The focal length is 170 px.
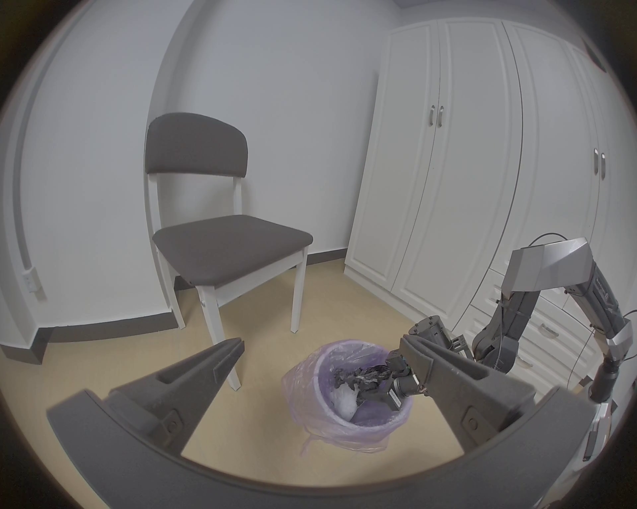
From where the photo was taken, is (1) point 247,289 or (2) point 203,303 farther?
(1) point 247,289

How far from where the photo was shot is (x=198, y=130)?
408mm

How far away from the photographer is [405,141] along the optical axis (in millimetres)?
729

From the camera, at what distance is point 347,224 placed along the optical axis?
1378 mm

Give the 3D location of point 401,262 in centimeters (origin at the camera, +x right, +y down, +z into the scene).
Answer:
(45.4, 3.6, 87.5)

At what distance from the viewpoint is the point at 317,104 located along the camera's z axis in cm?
80.0

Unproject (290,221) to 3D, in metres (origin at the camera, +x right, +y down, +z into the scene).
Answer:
(-0.171, -0.215, 1.055)

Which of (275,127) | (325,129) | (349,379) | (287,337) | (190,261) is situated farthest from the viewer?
(325,129)

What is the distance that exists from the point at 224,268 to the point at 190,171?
42.3cm

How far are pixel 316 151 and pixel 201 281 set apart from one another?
38.79 inches

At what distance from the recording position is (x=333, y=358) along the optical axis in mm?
374

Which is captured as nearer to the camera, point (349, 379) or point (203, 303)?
point (203, 303)

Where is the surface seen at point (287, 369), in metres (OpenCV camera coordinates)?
(-0.107, 0.403, 0.539)

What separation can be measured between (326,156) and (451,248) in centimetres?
88.1

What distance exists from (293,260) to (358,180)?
1018 millimetres

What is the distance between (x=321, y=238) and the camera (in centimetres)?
128.0

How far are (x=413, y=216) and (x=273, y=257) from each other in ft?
2.410

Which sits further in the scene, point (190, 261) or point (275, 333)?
point (275, 333)

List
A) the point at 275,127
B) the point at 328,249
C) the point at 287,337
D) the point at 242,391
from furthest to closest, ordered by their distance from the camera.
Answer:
the point at 328,249 → the point at 275,127 → the point at 287,337 → the point at 242,391

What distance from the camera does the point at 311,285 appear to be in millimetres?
1062

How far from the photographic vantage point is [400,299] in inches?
35.93

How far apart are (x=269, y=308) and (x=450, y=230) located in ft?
3.043

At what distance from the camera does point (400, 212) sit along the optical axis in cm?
83.7
